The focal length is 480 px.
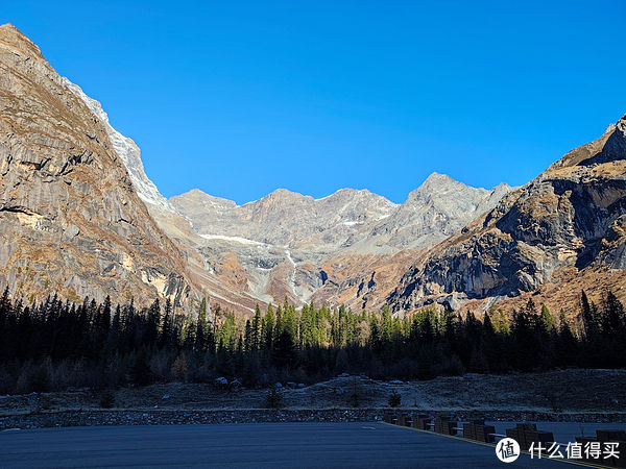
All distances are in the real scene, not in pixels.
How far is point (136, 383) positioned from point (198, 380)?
10162 millimetres

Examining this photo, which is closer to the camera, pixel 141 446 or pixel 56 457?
pixel 56 457

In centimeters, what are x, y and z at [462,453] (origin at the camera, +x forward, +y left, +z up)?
(1856, -576, -845)

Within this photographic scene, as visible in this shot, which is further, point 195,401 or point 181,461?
point 195,401

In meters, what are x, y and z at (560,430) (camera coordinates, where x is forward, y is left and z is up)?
(34.44, -17.69, -14.04)

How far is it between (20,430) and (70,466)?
1158 inches

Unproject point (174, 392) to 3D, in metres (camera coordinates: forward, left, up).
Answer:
(71.31, 20.44, -23.37)

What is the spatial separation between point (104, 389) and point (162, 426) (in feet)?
109

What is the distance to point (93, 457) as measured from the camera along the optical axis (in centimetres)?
1955

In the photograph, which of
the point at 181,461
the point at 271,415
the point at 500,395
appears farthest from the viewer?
the point at 500,395

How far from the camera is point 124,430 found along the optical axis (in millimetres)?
38750

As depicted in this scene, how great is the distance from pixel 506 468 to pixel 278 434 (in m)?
20.4

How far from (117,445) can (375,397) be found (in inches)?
1855

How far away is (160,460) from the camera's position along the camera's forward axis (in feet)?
60.1

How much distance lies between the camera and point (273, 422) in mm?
49781

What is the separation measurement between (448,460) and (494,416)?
41747 millimetres

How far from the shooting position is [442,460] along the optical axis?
16688 millimetres

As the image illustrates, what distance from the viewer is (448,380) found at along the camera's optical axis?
7956 centimetres

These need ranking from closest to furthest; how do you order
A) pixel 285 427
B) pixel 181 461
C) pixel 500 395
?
pixel 181 461 < pixel 285 427 < pixel 500 395

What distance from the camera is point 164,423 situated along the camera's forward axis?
49.5 meters

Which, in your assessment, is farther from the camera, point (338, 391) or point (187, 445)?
point (338, 391)

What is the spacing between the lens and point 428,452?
19141 mm

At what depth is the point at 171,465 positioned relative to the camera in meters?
16.7
